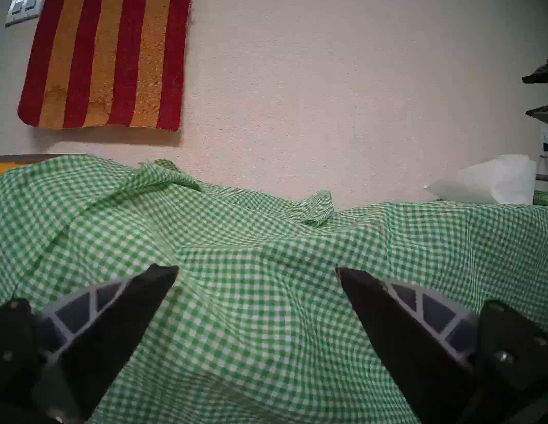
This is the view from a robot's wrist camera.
[INFO] depth of the spot at [152, 131] (cm): 47
[INFO] camera depth of the spot at [348, 69] (cm): 52
[INFO] camera range to the spot at [48, 37] (cm): 38
[INFO] lens-to-spot at [227, 28] distance (cm): 46
